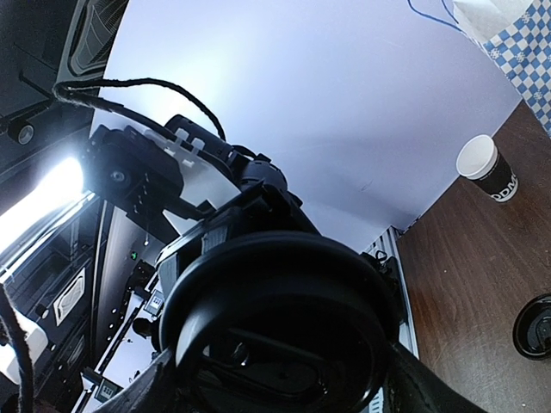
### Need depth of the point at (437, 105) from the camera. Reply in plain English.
Along the camera's viewing axis, the point at (437, 105) is 22.6 inches out.

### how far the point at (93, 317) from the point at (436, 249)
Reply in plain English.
A straight line from the point at (93, 317) to the point at (436, 249) would be 241.5 inches long.

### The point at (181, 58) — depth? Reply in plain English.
From the lens, the point at (181, 58) is about 23.8 inches away.

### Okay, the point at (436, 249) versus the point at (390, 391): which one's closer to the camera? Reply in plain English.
Of the point at (436, 249) and the point at (390, 391), the one in front from the camera's view is the point at (390, 391).

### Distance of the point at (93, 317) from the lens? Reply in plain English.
From the lens, the point at (93, 317) is about 183.6 inches away.

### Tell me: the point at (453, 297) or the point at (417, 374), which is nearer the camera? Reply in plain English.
Between the point at (453, 297) and the point at (417, 374), the one closer to the camera is the point at (417, 374).

